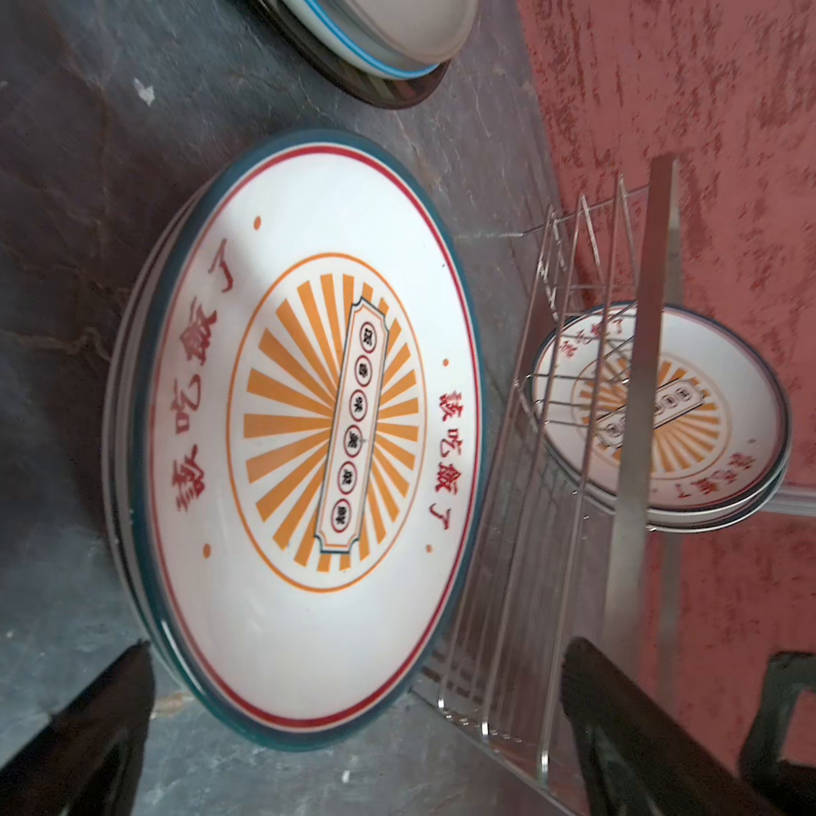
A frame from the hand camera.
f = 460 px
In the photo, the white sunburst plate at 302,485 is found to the left of the gripper.
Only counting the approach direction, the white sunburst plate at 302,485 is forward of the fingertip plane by 7.6 cm.
